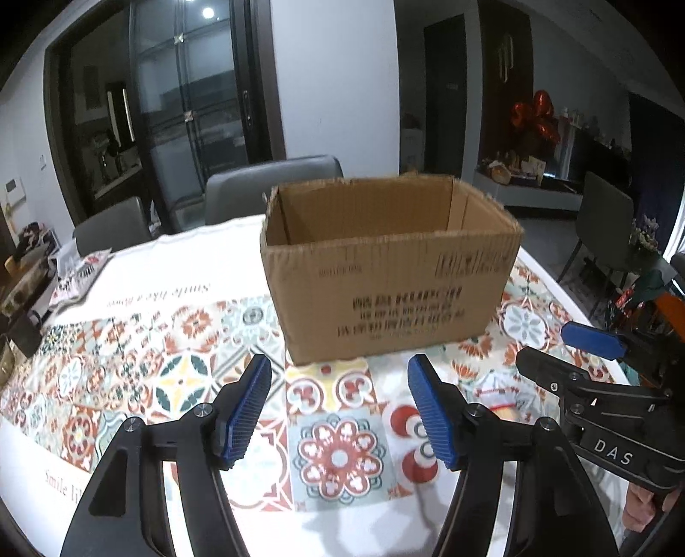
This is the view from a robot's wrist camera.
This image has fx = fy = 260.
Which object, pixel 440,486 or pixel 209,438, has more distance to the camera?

pixel 440,486

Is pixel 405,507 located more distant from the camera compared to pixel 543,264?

no

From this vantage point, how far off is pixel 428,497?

approximately 16.6 centimetres

